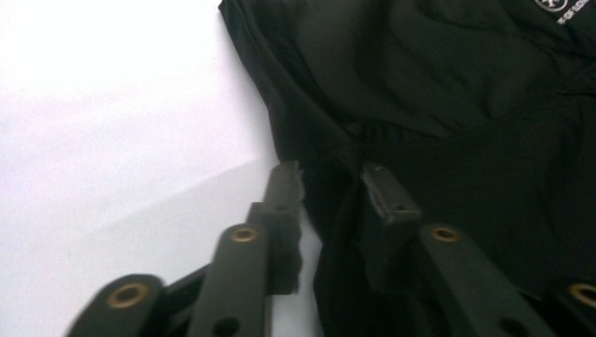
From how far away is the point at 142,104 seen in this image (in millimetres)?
136

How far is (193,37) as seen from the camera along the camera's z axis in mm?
161

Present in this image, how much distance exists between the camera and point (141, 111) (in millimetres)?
135

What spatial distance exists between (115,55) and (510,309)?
0.569ft

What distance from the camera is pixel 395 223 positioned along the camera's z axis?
7.2 cm

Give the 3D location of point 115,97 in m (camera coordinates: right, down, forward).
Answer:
(-0.081, -0.032, 0.135)

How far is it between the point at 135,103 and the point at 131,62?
0.025 m

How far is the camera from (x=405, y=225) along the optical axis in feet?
0.238

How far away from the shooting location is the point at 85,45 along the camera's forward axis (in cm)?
14.4

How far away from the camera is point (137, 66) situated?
145 mm

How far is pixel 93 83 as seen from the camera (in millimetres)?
136

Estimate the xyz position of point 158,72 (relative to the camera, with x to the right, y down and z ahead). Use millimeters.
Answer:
(-67, -47, 146)

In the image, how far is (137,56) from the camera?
0.148 meters

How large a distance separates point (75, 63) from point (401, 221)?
0.155 m

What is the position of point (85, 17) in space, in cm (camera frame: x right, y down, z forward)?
(-10.6, -7.6, 15.1)
